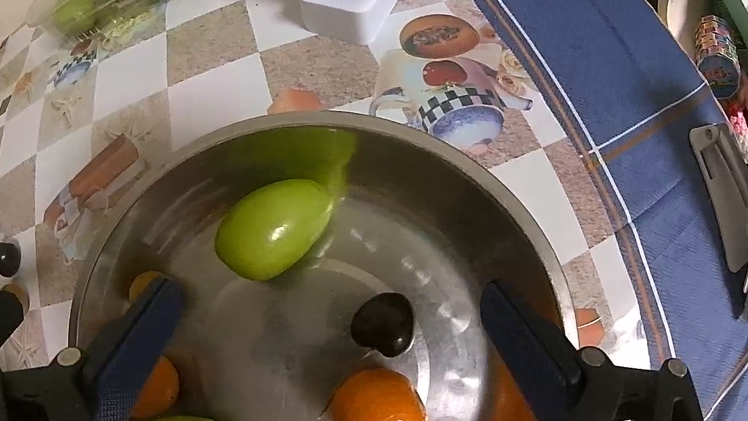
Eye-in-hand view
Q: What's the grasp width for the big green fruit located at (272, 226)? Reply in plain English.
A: The big green fruit located at (272, 226) is approximately 3.5 cm in width.
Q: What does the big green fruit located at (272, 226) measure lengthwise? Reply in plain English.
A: The span of the big green fruit located at (272, 226) along its longest direction is 5.2 cm.
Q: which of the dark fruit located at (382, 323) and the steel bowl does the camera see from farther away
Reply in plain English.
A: Between the dark fruit located at (382, 323) and the steel bowl, the object deeper in the scene is the steel bowl.
